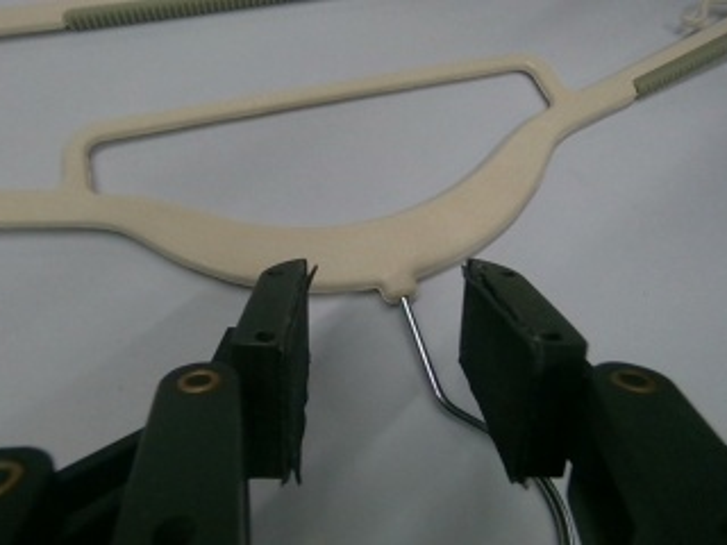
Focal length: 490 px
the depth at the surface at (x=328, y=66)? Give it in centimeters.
16.1 centimeters.
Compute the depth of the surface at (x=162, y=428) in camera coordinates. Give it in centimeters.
5.6 centimeters.
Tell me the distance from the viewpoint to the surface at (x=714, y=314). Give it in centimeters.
13.4 centimeters.
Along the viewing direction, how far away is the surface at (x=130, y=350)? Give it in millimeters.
112 millimeters.
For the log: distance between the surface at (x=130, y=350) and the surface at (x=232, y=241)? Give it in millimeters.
36 millimeters.
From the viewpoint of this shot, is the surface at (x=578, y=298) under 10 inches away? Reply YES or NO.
YES.
